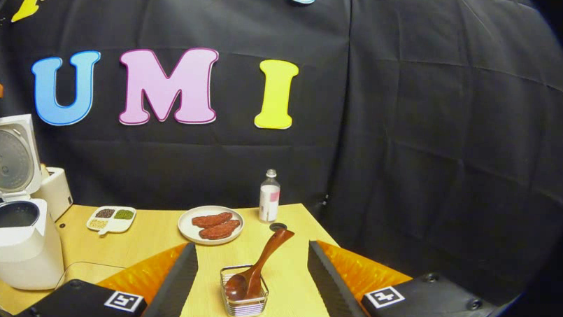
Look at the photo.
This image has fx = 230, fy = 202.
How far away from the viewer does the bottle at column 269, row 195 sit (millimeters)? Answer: Roughly 667 mm
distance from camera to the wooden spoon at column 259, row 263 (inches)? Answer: Roughly 14.4 in
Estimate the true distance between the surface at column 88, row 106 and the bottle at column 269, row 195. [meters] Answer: Roughly 0.724 m
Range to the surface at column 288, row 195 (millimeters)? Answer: Roughly 1013 mm
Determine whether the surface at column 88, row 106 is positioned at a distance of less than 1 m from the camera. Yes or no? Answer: Yes
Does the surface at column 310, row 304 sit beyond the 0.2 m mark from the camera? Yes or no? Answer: Yes
